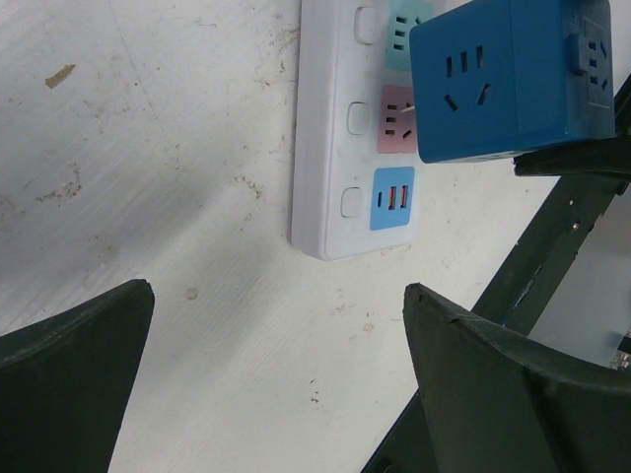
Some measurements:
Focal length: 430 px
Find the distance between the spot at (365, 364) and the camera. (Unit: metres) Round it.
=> It's about 0.32 metres away.
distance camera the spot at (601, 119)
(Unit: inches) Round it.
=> Around 7 inches.
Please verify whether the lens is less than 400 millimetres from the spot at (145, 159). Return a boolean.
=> true
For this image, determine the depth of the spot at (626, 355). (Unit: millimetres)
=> It's roughly 821 millimetres from the lens.
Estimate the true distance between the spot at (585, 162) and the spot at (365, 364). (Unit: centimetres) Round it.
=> Somewhere around 21 centimetres.
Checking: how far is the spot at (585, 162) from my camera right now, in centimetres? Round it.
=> Its depth is about 16 centimetres.
